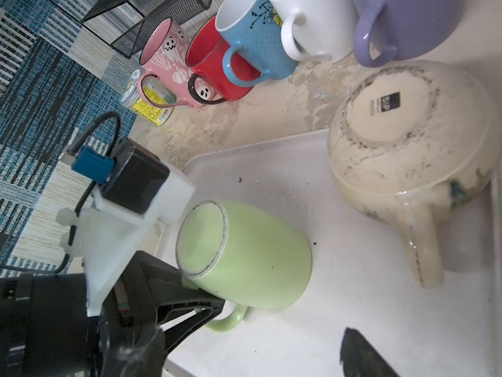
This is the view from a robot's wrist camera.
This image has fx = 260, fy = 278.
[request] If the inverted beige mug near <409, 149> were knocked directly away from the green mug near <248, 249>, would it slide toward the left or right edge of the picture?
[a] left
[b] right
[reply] b
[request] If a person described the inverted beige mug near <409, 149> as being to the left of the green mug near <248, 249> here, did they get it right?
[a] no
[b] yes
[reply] a
